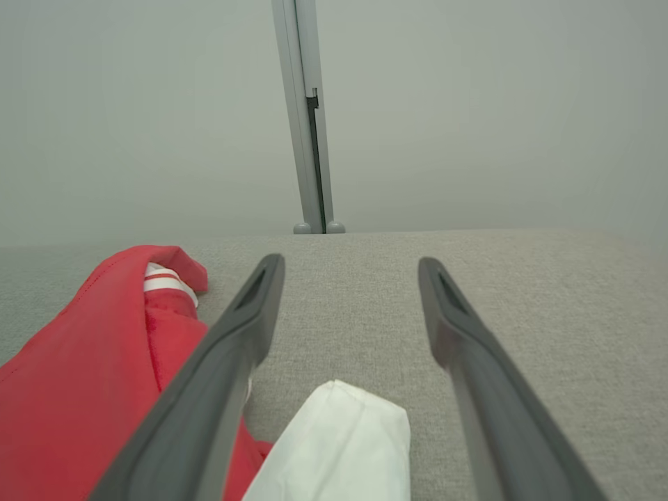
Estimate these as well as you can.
Operator: For my depth test, please say which of the spot at [356, 158] and the spot at [11, 381] is the farther object.
Robot: spot at [356, 158]
Operator: For my depth test, please say which of the spot at [217, 133] and the spot at [296, 346] is the farther object.
Robot: spot at [217, 133]
Operator: For my depth test, please say which of the spot at [276, 410] and the spot at [218, 51] is the farther object.
Robot: spot at [218, 51]
Operator: Tell me how far into the scene the spot at [307, 116] sits, measured from the camera. Report lengths in cm. Leave out the unit.
Robot: 61.7
Operator: need distance the spot at [296, 346] to the spot at [307, 116]
Report lengths in cm. Leave out the unit.
Robot: 48.5
Operator: How far is the spot at [217, 133] located from the spot at [11, 381] (cm)? Leave out the unit.
Robot: 50.7
